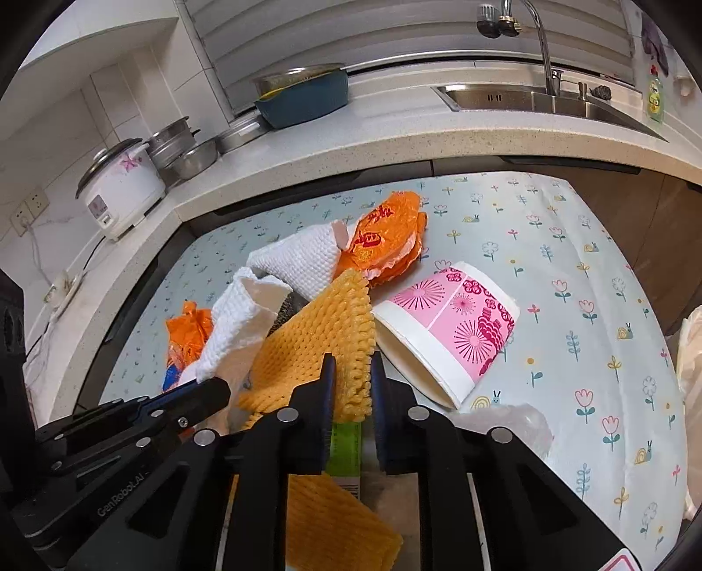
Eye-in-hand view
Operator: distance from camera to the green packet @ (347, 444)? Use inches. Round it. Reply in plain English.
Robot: From the viewpoint of this photo, the green packet @ (347, 444) is 5in away.
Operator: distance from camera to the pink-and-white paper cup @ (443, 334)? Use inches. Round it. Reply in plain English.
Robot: From the viewpoint of this photo, the pink-and-white paper cup @ (443, 334) is 6in away.
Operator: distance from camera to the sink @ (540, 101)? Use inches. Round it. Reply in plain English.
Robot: From the viewpoint of this photo, the sink @ (540, 101) is 20in away.
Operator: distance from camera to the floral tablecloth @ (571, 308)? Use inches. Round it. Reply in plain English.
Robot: From the viewpoint of this photo, the floral tablecloth @ (571, 308) is 6in away.
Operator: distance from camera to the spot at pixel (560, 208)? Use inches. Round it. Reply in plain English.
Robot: From the viewpoint of this photo, the spot at pixel (560, 208) is 9in away.
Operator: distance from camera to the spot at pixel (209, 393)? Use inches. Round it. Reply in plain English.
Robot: From the viewpoint of this photo, the spot at pixel (209, 393) is 5in away.
